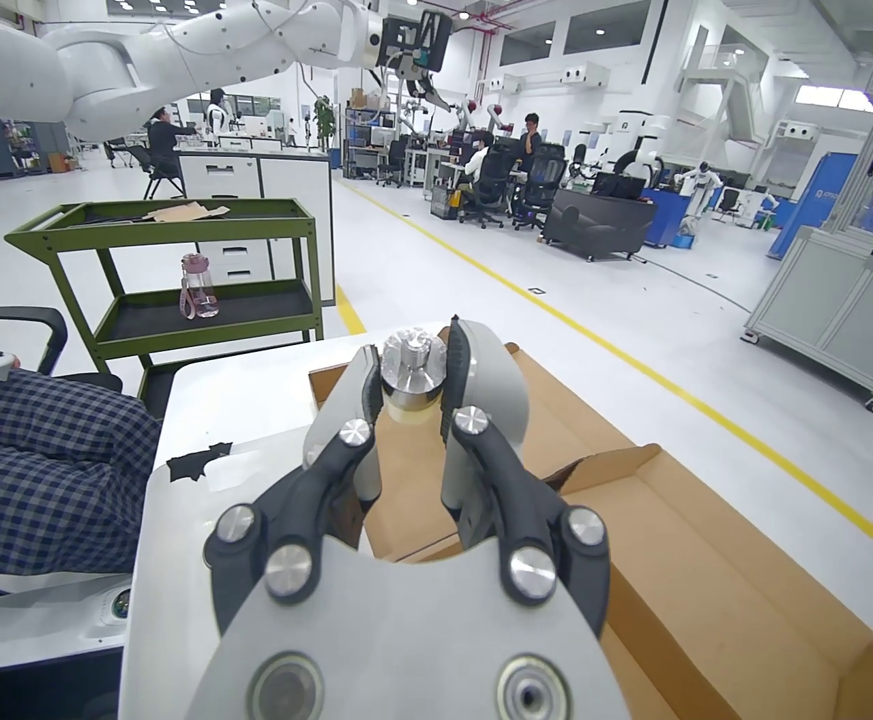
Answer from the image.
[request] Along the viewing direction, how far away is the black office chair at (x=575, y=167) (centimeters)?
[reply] 392.9 cm
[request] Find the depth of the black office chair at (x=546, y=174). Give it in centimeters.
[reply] 424.3 cm
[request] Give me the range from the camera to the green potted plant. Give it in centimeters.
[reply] 567.6 cm
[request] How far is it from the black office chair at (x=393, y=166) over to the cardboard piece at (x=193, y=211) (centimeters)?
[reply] 574.2 cm
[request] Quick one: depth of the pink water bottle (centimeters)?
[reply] 111.7 cm
